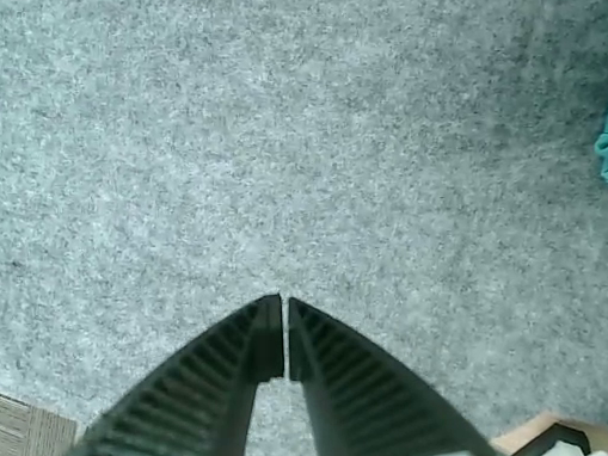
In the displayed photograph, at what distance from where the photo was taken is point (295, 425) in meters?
0.272

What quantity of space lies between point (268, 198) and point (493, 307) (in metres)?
0.113

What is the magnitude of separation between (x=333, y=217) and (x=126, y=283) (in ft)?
0.370

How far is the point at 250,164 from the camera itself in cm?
25.0

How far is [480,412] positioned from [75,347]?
20.7 cm

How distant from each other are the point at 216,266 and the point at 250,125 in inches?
2.77

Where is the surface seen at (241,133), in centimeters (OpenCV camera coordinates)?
(-2.9, -4.4, 24.8)

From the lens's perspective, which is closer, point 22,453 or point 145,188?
point 145,188

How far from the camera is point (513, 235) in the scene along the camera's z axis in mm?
231

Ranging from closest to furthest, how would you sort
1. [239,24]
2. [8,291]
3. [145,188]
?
[239,24]
[145,188]
[8,291]

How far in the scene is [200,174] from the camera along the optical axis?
0.256 meters

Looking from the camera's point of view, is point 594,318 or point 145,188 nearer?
point 594,318

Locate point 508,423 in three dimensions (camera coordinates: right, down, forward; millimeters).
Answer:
(92, 88, 243)

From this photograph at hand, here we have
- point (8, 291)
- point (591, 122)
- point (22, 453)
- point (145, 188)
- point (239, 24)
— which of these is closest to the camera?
point (591, 122)

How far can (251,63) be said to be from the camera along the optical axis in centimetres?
24.1

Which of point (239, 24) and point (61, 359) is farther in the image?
point (61, 359)

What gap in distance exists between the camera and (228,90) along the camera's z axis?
24.6 cm

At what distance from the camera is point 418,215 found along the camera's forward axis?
23.8 centimetres

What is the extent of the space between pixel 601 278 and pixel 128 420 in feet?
0.676

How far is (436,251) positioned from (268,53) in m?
0.116

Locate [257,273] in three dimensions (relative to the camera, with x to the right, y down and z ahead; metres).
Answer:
(-0.022, 0.022, 0.260)

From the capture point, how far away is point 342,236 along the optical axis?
0.248 meters

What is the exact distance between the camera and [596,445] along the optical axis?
0.244m
